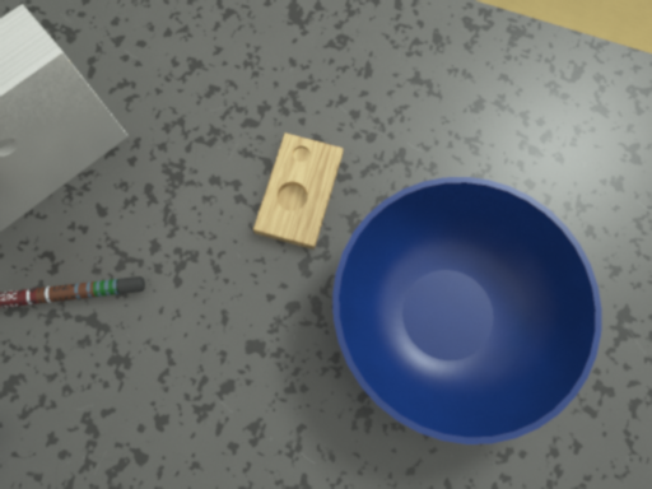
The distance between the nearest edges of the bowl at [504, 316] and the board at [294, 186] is 3.3 cm.
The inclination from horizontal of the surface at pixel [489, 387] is 44 deg.
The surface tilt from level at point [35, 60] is 1 deg.
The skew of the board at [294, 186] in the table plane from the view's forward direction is 16 deg.
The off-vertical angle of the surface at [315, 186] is 89 deg.
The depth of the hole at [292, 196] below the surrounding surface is 0.7 cm.
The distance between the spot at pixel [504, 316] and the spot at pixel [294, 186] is 14.3 cm.
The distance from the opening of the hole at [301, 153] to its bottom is 0.3 cm.
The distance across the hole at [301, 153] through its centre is 1.0 cm.
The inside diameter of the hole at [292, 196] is 1.8 cm.
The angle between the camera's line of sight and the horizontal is 76 deg.
